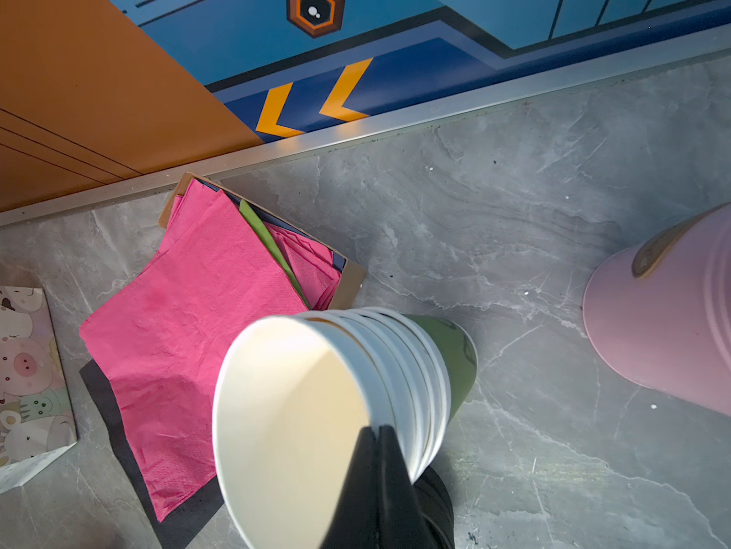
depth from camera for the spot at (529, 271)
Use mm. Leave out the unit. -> 265
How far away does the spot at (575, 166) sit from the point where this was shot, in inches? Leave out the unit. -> 10.4
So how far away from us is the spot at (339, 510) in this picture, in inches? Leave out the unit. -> 2.6
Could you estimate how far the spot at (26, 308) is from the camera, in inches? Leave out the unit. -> 16.5
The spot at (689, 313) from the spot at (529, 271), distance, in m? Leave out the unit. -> 0.136
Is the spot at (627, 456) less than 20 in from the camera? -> yes
